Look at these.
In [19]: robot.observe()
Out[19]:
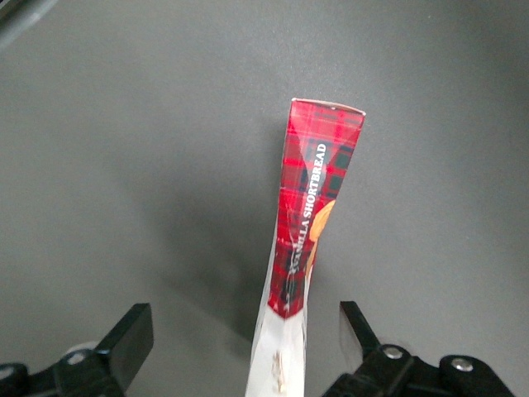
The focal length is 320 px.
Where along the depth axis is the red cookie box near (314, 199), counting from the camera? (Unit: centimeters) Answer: 17.8
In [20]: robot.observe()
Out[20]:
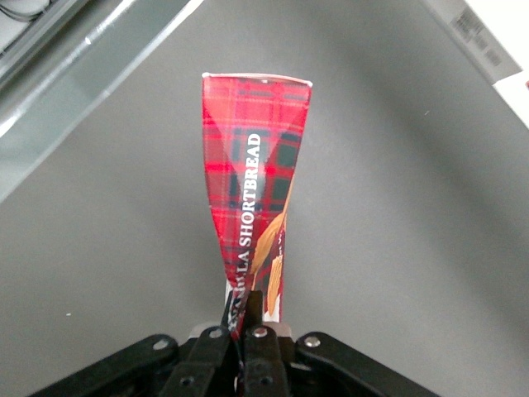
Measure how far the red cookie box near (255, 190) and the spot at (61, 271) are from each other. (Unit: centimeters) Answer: 47.6
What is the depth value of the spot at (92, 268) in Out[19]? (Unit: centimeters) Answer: 30.2
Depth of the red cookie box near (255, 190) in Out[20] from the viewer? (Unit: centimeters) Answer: 11.7
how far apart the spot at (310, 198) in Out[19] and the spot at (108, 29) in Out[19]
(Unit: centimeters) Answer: 23.7
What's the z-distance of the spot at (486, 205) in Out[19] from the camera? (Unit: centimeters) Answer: 28.5
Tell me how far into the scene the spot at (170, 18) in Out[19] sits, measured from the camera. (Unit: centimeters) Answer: 27.1
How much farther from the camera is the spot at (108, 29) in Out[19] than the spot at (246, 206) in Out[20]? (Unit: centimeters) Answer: 15.6
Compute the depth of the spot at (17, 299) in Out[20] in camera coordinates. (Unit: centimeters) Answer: 47.5
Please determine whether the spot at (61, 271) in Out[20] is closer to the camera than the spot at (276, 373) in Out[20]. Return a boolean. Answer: false
